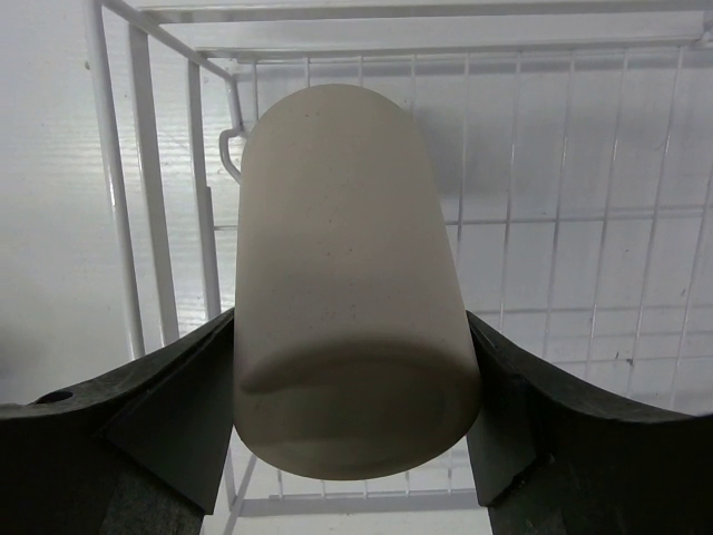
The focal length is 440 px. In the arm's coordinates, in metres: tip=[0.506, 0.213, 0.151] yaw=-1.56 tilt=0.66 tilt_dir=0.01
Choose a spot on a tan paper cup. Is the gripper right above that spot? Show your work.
Tan paper cup: pixel (351, 280)
Going straight down, the gripper lands at: (349, 319)
Error right in the image ≈ 0.002 m
Error up in the image ≈ 0.024 m
Image right, in the arm's axes = (cos(yaw), sin(yaw)) = (cos(-1.56), sin(-1.56)) = (0.011, -1.000)
Image up, in the arm's axes = (-sin(yaw), cos(yaw)) = (1.000, 0.011)
Move = error right × image right + error up × image up = 0.002 × (0.011, -1.000) + 0.024 × (1.000, 0.011) = (0.024, -0.002) m
New position = tip + move = (0.506, 0.213) + (0.024, -0.002) = (0.530, 0.211) m
Length of the move = √(0.024² + (-0.002)²) = 0.024 m
Lined up (within 0.02 m)? 0.024 ≥ 0.02, so no
